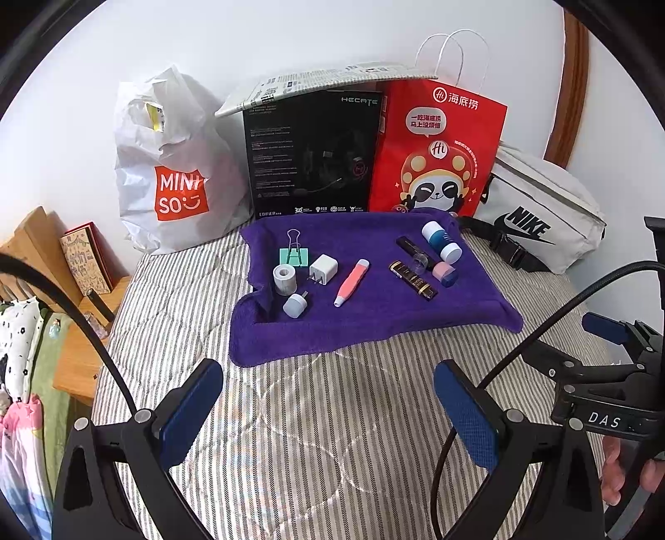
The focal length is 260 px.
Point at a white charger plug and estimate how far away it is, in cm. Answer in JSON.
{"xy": [323, 269], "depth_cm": 33.2}
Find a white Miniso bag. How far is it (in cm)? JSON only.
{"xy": [175, 175], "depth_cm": 28.3}
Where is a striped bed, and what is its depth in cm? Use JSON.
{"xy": [316, 416], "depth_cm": 23.8}
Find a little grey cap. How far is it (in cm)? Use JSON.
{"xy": [295, 306], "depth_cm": 29.9}
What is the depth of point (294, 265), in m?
0.363
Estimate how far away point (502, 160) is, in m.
0.356
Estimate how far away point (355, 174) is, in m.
0.398
